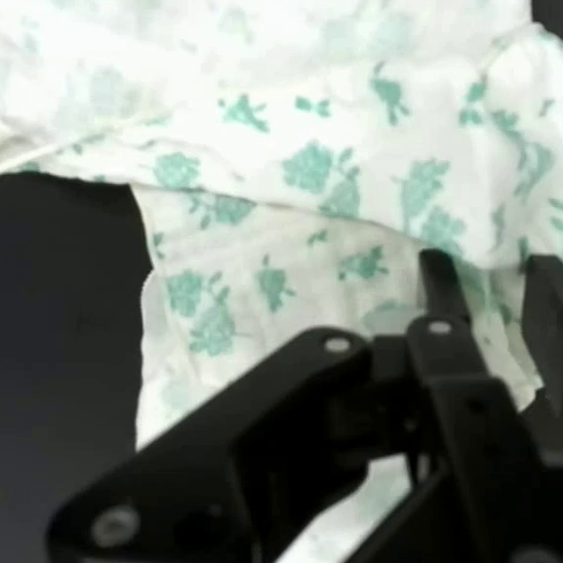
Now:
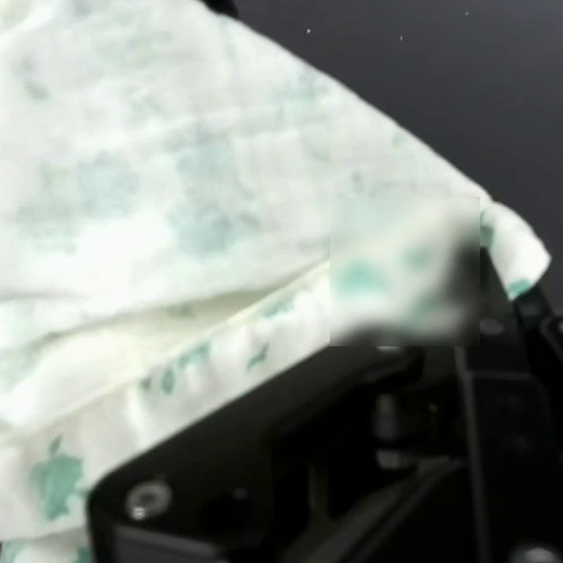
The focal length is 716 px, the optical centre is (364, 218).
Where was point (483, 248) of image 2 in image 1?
moved
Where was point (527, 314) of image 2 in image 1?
on the gripper
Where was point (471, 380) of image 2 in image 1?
on the gripper
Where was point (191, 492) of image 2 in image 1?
on the gripper
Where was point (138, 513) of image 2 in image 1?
on the gripper
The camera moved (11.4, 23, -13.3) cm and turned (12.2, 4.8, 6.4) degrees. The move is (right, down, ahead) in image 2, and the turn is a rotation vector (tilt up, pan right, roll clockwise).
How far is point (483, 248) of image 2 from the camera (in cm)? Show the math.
In image 1: it moved, so can't triangulate
Depth by eye ≈ 16.4 cm
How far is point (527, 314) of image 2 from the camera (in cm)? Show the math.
In image 1: it moves with the camera, so can't triangulate
Depth by eye ≈ 13.6 cm
